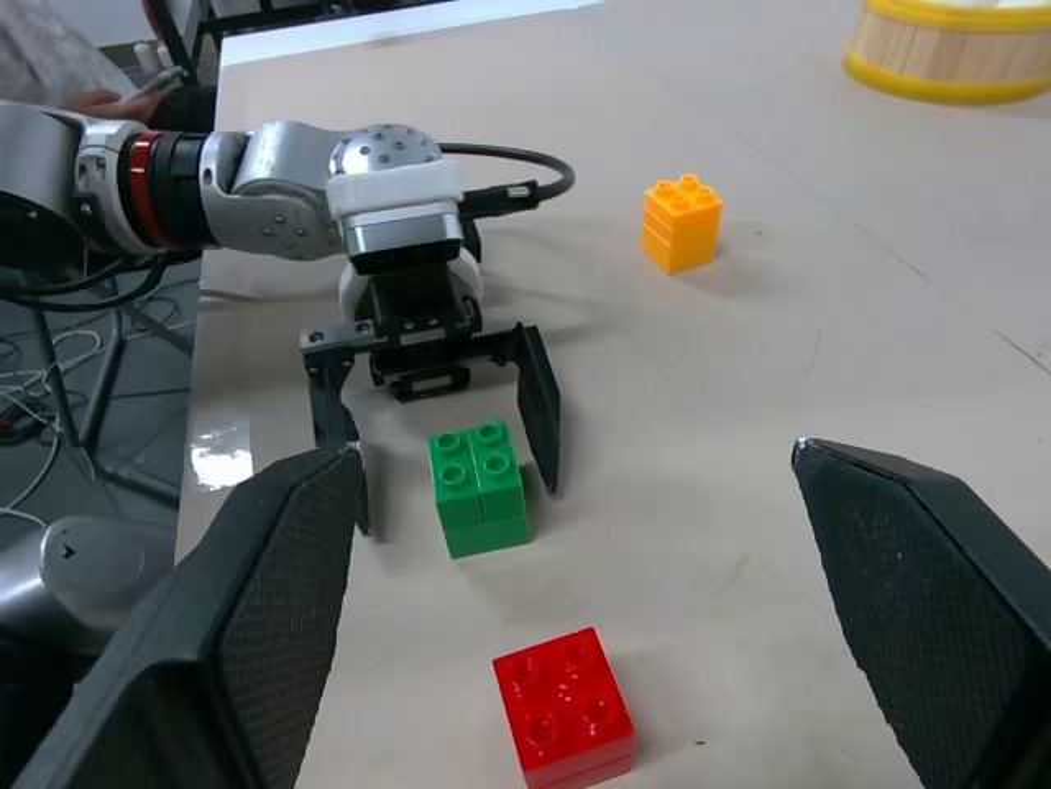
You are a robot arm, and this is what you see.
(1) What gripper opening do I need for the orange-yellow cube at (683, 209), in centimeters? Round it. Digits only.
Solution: 4
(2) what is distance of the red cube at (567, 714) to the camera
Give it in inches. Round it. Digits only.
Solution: 7
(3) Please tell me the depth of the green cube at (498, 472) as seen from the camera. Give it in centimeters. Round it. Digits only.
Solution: 22
